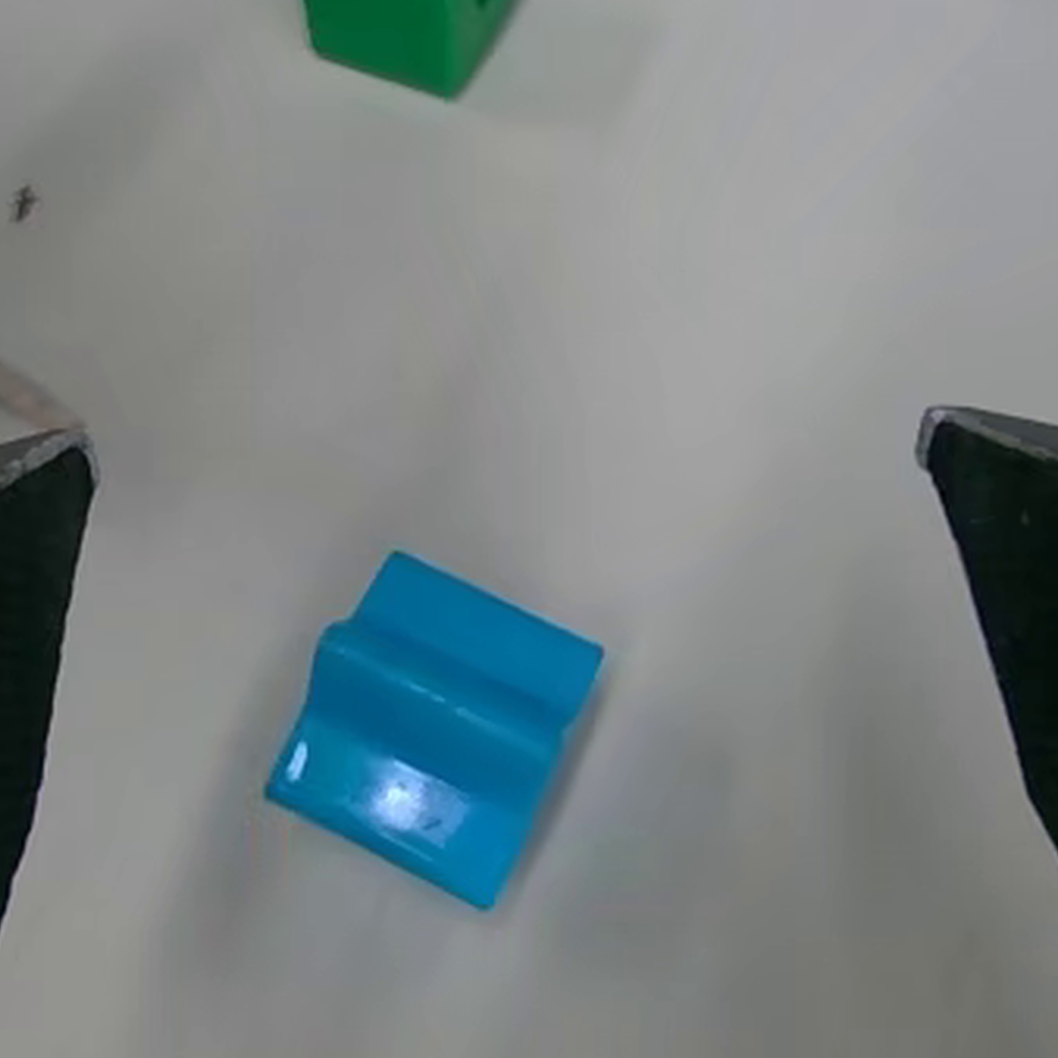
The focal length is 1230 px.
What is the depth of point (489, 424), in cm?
18.4
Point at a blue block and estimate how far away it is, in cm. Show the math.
Location: (446, 693)
Endpoints: (371, 849), (491, 597)
Size in pixels = sqrt((491 - 371)**2 + (849 - 597)**2) = 279 px
True size ~ 3.4 cm
Depth = focal length * true size / size in pixels = 1230 * 3.4 / 279 = 15.0 cm
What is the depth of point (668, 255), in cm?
19.7
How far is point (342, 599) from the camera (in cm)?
17.2
